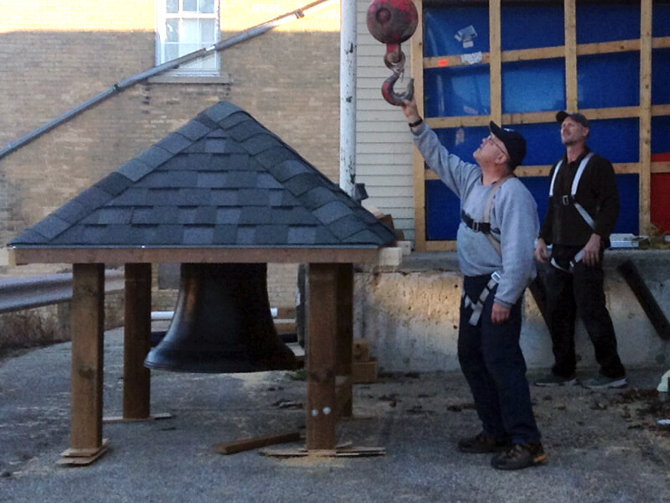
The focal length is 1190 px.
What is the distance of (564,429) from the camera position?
726cm

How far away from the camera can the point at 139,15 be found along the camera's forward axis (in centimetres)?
2045

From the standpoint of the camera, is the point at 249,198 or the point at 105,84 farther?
the point at 105,84

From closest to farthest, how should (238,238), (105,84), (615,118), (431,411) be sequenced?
(238,238) < (431,411) < (615,118) < (105,84)

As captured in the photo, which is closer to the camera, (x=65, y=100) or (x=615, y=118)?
(x=615, y=118)

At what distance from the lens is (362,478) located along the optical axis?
19.6 feet

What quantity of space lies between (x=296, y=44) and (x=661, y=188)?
11.1m

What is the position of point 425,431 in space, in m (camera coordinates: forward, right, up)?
(7.22, 0.55, -1.09)

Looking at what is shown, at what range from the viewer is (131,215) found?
6.39m

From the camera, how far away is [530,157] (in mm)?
10289

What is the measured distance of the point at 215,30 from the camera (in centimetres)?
2078

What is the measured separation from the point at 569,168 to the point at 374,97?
2.25 metres

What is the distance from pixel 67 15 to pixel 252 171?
14.7 meters

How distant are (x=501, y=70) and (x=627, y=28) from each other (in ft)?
3.69

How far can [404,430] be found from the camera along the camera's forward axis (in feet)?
23.8

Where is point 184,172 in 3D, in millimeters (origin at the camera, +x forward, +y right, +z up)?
(6660, -842, 443)

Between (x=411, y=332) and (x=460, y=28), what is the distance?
2677 millimetres

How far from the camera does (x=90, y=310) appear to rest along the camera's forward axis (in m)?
6.43

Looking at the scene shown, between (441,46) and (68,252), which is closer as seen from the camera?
(68,252)

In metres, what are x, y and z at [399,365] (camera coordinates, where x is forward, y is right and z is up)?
(9.86, 0.53, -0.94)

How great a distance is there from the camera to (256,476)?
602 cm

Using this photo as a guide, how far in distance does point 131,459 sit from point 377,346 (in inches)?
147

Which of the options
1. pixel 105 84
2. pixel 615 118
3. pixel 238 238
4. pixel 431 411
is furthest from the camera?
pixel 105 84
